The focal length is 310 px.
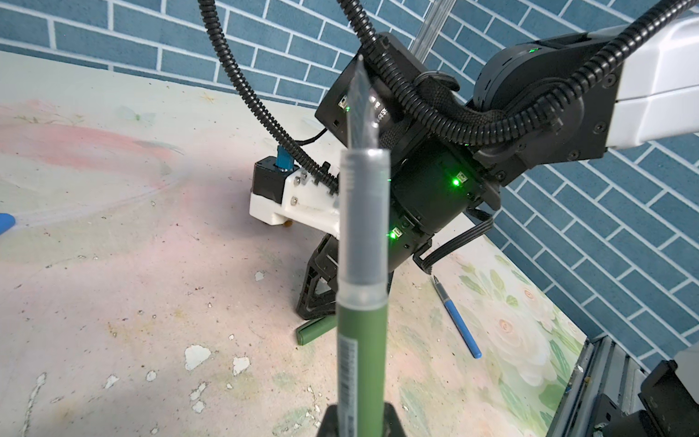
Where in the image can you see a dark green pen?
[360, 319]

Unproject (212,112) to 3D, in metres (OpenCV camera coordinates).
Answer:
(-0.230, -0.163, 0.538)

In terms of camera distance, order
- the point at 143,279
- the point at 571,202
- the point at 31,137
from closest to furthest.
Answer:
the point at 143,279 < the point at 31,137 < the point at 571,202

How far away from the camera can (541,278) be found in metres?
0.686

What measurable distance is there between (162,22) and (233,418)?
1.755 ft

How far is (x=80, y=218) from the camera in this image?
295 millimetres

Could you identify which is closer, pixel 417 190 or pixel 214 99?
pixel 417 190

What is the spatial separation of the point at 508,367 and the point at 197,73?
26.39 inches

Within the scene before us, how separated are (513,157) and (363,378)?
14.9 centimetres

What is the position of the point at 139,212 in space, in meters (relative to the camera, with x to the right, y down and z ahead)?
(-0.217, -0.005, 0.328)

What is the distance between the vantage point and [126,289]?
26.6 centimetres

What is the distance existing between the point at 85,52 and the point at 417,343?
595 mm

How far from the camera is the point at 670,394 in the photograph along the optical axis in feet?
0.979

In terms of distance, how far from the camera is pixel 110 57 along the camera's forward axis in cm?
48.8

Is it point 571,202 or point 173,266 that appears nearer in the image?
point 173,266

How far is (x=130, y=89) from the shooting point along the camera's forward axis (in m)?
0.481

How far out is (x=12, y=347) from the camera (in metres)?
0.207

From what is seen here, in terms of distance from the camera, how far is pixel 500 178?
18.0cm
